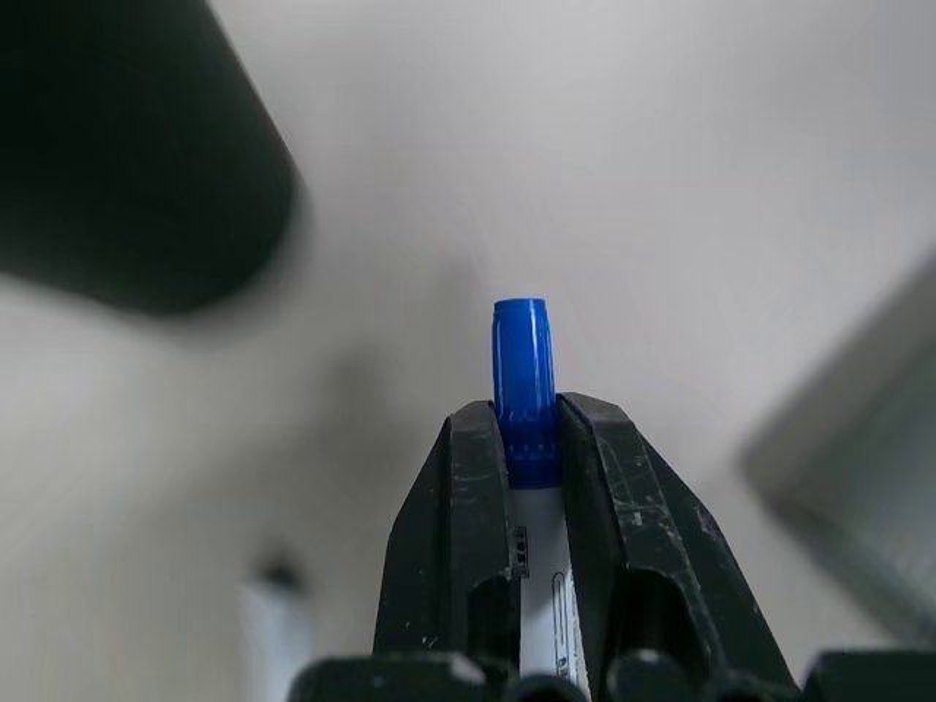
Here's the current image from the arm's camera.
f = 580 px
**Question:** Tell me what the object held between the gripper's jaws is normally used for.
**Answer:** It is normally used for writing or drawing.

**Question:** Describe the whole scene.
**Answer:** A black gripper with scuffed jaws is holding a white marker with a blue cap above a pale surface. Around it are out-of-focus things: a dark rounded object at the top left, a white item with a dark tip at the lower left, and a grey, box-like shape at the right.

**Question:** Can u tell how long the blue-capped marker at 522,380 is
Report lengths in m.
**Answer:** about 0.034 meters

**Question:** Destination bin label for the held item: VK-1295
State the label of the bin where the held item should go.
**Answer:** The held item should go in the bin labelled VK-1295.

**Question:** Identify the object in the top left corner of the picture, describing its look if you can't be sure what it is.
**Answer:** It is a blurry, very dark object with a rounded end, but I can't tell exactly what it is.

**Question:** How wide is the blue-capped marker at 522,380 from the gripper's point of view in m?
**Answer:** about 0.010 meters

